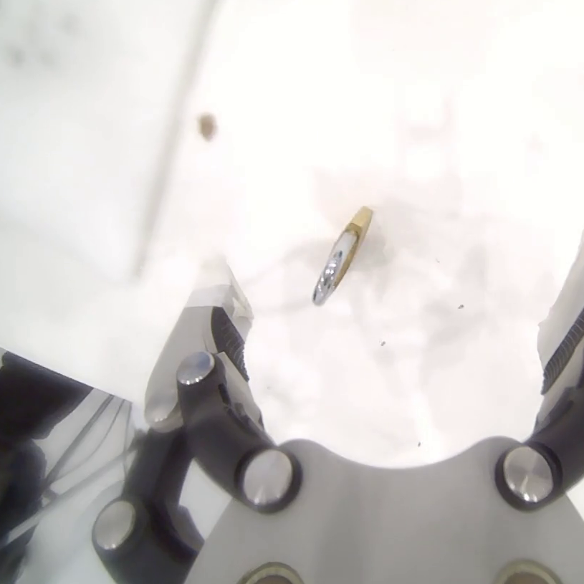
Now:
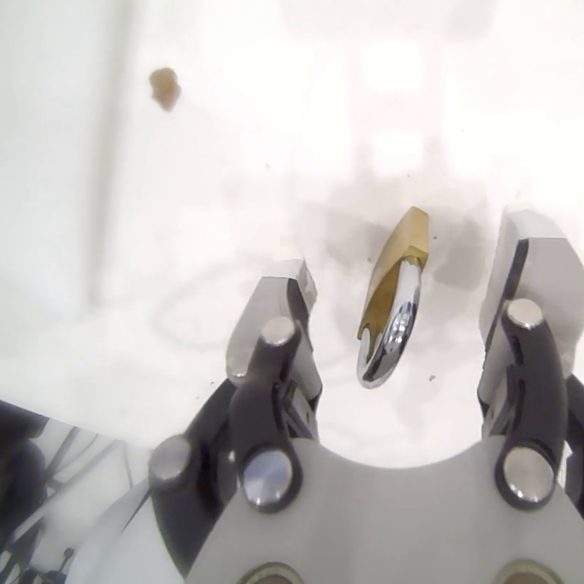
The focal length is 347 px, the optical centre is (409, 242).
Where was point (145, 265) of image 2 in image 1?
[180, 245]
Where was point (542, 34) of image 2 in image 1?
[438, 97]
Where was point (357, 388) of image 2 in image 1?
[327, 351]
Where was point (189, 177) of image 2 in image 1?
[217, 183]
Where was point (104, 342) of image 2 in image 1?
[140, 308]
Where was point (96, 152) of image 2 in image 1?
[158, 165]
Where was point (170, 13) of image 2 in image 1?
[215, 82]
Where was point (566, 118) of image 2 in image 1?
[459, 148]
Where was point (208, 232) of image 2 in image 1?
[226, 222]
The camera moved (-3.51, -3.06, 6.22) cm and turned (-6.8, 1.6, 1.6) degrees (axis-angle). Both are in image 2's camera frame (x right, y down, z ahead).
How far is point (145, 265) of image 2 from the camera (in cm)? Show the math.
Same point in image 1: (180, 245)
Lens distortion: too large to triangulate
Depth ≈ 15.6 cm
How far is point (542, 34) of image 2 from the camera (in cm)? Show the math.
Same point in image 1: (438, 97)
Lens distortion: too large to triangulate
Depth ≈ 10.9 cm
